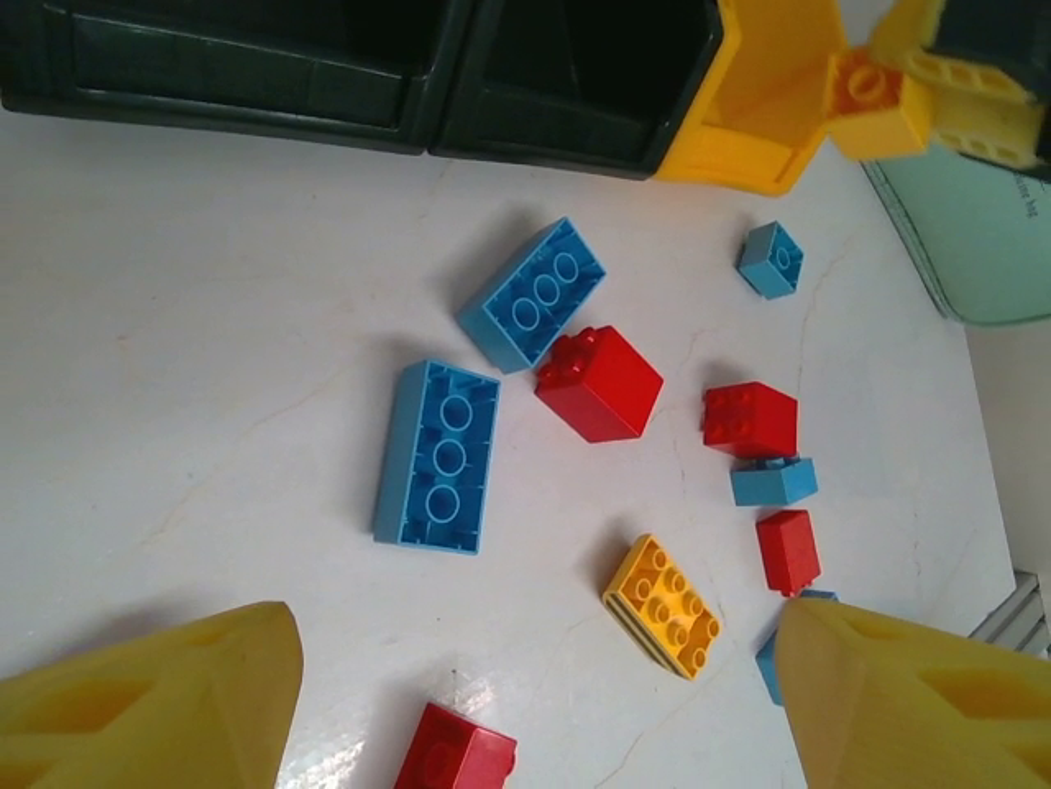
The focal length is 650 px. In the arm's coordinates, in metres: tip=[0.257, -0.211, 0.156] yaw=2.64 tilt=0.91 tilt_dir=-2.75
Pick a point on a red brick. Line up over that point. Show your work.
Red brick: at (454, 753)
Going straight down, the gripper lands at: (256, 582)
Gap right in the image ~ 0.059 m
Gap up in the image ~ -0.055 m
Image right, in the arm's axes = (cos(yaw), sin(yaw)) = (cos(2.64), sin(2.64)) = (-0.877, 0.481)
Image up, in the arm's axes = (-sin(yaw), cos(yaw)) = (-0.481, -0.877)
Move = gap right * image right + gap up * image up = 0.059 * (-0.877, 0.481) + (-0.055) * (-0.481, -0.877) = (-0.025, 0.077) m
New position = tip + move = (0.257, -0.211) + (-0.025, 0.077) = (0.232, -0.134) m
Length of the move = sqrt((-0.025)**2 + 0.077**2) = 0.081 m
Lined up to begin with (within 0.02 m)? 0.081 >= 0.02, so no
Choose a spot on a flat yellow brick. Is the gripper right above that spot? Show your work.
Flat yellow brick: at (660, 605)
Going straight down, the gripper lands at: (256, 582)
Gap right in the image ~ 0.162 m
Gap up in the image ~ -0.017 m
Image right, in the arm's axes = (cos(yaw), sin(yaw)) = (cos(2.64), sin(2.64)) = (-0.877, 0.481)
Image up, in the arm's axes = (-sin(yaw), cos(yaw)) = (-0.481, -0.877)
Move = gap right * image right + gap up * image up = 0.162 * (-0.877, 0.481) + (-0.017) * (-0.481, -0.877) = (-0.134, 0.093) m
New position = tip + move = (0.257, -0.211) + (-0.134, 0.093) = (0.123, -0.118) m
Length of the move = sqrt((-0.134)**2 + 0.093**2) = 0.163 m
Lined up (within 0.02 m)? 0.163 >= 0.02, so no
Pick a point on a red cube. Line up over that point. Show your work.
Red cube: at (598, 382)
Going straight down, the gripper lands at: (256, 582)
Gap right in the image ~ 0.117 m
Gap up in the image ~ 0.073 m
Image right, in the arm's axes = (cos(yaw), sin(yaw)) = (cos(2.64), sin(2.64)) = (-0.877, 0.481)
Image up, in the arm's axes = (-sin(yaw), cos(yaw)) = (-0.481, -0.877)
Move = gap right * image right + gap up * image up = 0.117 * (-0.877, 0.481) + 0.073 * (-0.481, -0.877) = (-0.138, -0.008) m
New position = tip + move = (0.257, -0.211) + (-0.138, -0.008) = (0.119, -0.219) m
Length of the move = sqrt((-0.138)**2 + (-0.008)**2) = 0.138 m
Lined up to begin with (within 0.02 m)? 0.138 >= 0.02, so no
